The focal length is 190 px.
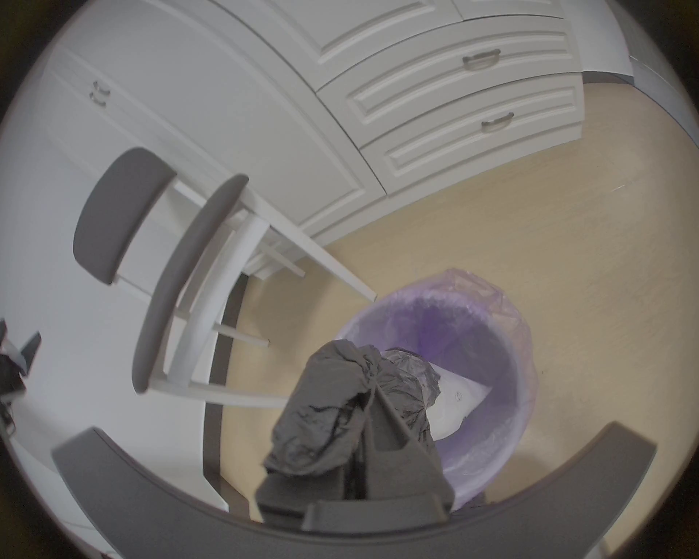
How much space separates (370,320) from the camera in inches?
9.22

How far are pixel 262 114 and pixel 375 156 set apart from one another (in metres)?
0.321

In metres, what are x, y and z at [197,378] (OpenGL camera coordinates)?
(-0.739, -0.477, -0.694)

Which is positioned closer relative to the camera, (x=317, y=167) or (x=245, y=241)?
(x=245, y=241)

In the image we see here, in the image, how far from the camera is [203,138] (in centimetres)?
36.3

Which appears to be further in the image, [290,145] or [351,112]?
[290,145]

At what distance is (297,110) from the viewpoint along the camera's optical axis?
35.4cm

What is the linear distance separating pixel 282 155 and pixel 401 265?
1.518ft

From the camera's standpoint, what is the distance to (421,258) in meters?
0.504

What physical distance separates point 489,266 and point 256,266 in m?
0.935

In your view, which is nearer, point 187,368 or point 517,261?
point 187,368

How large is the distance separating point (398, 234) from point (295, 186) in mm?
364

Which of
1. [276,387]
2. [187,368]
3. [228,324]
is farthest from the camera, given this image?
[228,324]

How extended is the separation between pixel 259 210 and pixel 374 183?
402 millimetres

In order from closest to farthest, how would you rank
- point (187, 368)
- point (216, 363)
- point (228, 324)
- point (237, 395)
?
1. point (187, 368)
2. point (237, 395)
3. point (216, 363)
4. point (228, 324)

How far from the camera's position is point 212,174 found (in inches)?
18.27

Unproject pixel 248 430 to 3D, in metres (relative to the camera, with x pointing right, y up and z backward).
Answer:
(-0.404, -0.599, -0.568)

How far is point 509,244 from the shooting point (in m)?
0.370

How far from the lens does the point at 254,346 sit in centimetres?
77.8

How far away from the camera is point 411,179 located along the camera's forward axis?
0.531 m

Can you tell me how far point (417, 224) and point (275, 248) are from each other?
1.885 feet

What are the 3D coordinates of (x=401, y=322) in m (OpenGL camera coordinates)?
(0.062, -0.052, -0.222)

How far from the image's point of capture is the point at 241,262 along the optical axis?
26.9 cm
